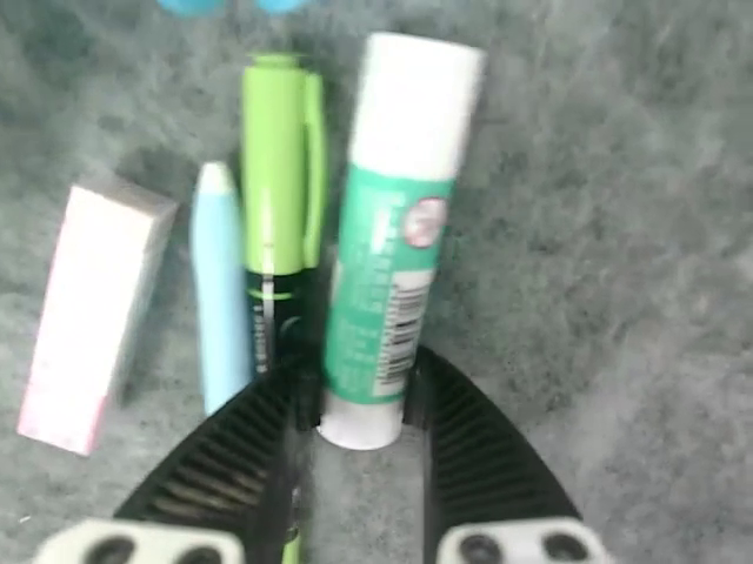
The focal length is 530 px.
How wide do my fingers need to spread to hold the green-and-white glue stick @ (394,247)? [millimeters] about 21 millimeters
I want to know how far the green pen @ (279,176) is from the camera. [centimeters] about 10.2 centimeters
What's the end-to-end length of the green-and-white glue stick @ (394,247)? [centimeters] about 8.5 centimeters
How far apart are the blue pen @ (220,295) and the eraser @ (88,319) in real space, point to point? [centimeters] about 2.6 centimeters
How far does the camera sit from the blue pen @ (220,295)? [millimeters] about 111 millimeters
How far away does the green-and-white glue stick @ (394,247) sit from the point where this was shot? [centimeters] about 10.2 centimeters
